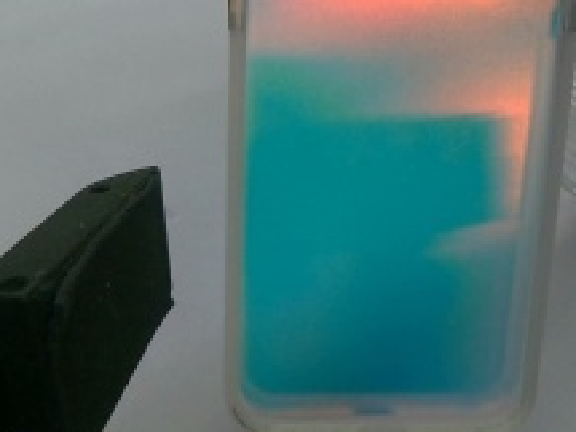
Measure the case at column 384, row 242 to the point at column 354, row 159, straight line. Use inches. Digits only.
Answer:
0.8
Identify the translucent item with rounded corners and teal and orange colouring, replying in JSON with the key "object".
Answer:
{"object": "phone case"}
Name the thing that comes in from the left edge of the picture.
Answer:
A dark gripper finger
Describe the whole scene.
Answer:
A clear-edged phone case with a blurry teal and orange pattern lies on a plain, pale grey surface. A dark, angular gripper finger reaches in from the lower left. The picture is somewhat dim and soft.
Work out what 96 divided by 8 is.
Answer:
96 divided by 8 is 12.
